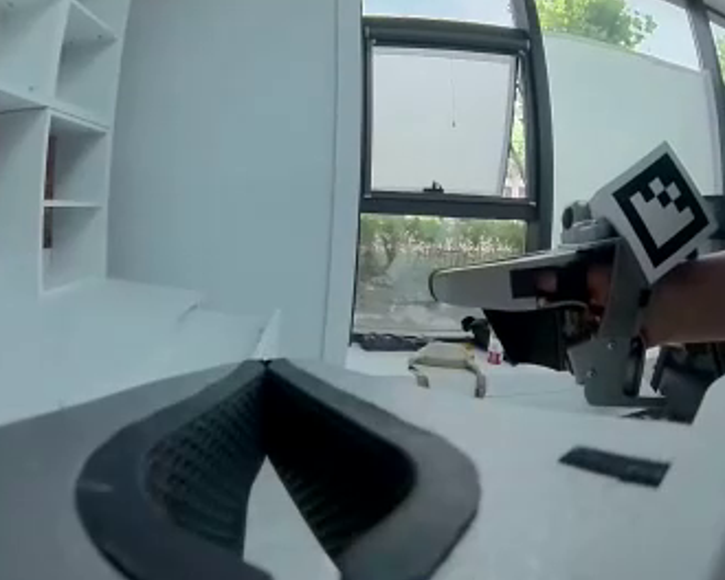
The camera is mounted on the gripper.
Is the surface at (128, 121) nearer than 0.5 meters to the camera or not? Nope
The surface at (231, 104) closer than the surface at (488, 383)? Yep
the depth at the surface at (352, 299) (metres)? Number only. 1.37
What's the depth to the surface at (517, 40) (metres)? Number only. 1.48
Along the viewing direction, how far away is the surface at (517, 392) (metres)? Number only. 1.55
